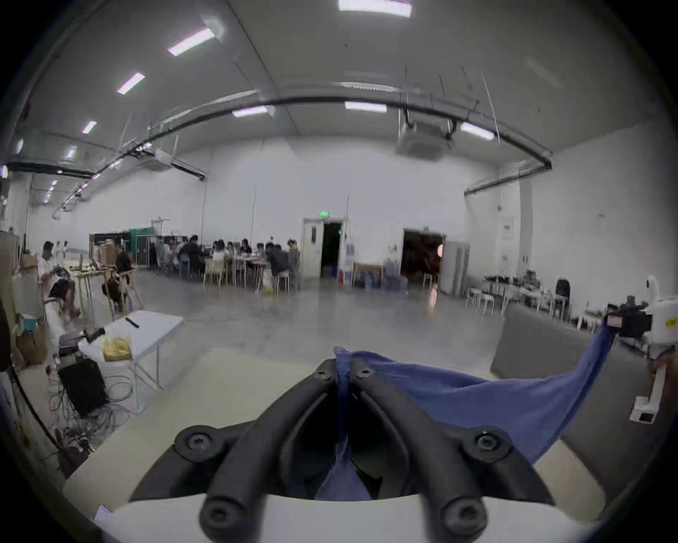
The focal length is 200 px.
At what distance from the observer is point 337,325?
324.1 centimetres

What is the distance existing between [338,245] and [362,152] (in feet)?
11.57

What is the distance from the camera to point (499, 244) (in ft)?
20.50

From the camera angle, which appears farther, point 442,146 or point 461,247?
point 461,247

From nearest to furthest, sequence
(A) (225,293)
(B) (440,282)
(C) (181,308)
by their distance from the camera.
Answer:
(C) (181,308) → (A) (225,293) → (B) (440,282)

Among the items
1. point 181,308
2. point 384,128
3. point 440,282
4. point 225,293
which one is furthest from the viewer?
point 440,282

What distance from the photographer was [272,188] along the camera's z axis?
21.807ft

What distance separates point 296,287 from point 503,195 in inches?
333.71

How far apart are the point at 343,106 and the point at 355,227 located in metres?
3.96

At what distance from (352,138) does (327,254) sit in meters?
4.42

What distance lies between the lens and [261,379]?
0.95 meters

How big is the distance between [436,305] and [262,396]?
5.04 meters

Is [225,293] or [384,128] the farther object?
[384,128]

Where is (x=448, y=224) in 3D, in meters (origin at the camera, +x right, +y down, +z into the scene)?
(3.976, -1.735, 6.533)

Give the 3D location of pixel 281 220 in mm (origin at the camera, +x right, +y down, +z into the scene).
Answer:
(-2059, -1820, 6785)

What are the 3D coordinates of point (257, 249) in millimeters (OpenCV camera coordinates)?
(-2606, -722, 6017)

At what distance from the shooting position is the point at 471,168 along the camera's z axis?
6.14 meters

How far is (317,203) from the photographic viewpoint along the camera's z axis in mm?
6680

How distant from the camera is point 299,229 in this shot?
270.09 inches

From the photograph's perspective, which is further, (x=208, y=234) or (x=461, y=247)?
(x=208, y=234)

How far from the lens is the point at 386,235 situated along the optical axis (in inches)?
264.41

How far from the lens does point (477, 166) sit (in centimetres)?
609.1

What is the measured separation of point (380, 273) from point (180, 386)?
6100 mm
